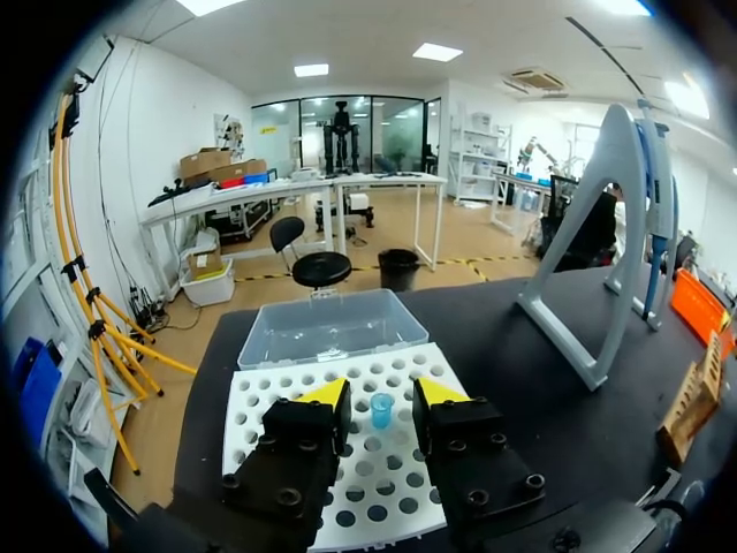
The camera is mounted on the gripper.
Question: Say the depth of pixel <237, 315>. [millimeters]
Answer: Somewhere near 273 mm.

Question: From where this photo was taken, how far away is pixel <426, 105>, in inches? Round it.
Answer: It's about 174 in away.

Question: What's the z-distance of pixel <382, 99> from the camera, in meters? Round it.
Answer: 4.26 m, roughly.

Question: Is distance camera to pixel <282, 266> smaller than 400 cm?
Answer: yes

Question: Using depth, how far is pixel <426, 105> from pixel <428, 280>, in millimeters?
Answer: 4930 mm

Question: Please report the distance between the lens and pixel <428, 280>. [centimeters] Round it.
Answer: Close to 185 cm.

